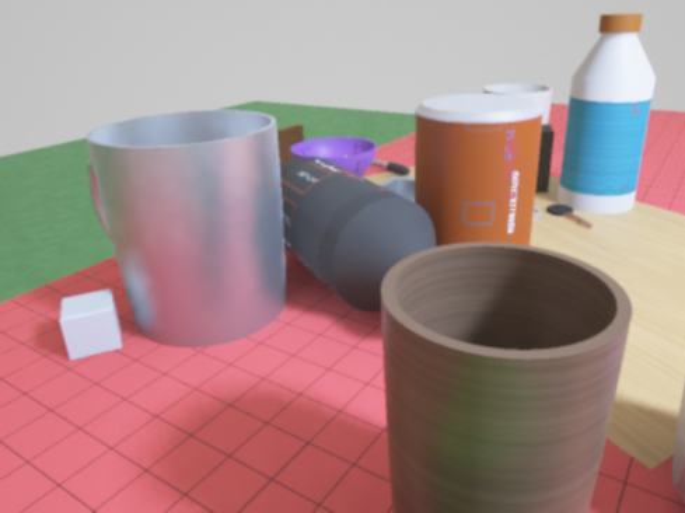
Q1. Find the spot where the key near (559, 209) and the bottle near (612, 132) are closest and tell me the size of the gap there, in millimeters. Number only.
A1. 4

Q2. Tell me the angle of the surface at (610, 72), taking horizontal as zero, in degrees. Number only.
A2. 60

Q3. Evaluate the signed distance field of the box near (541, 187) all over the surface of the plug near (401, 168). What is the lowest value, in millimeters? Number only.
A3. 121

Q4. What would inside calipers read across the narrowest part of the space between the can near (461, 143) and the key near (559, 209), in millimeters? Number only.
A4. 85

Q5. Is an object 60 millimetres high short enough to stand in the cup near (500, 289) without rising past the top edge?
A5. Yes

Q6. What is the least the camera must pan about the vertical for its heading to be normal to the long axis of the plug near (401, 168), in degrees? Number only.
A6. 53

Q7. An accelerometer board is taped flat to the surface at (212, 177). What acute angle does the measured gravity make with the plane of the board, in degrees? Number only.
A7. 1

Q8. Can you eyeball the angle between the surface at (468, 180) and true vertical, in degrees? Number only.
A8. 0

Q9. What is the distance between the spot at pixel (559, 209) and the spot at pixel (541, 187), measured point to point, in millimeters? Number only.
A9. 54

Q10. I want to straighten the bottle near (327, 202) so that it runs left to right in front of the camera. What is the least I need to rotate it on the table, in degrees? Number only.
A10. 63

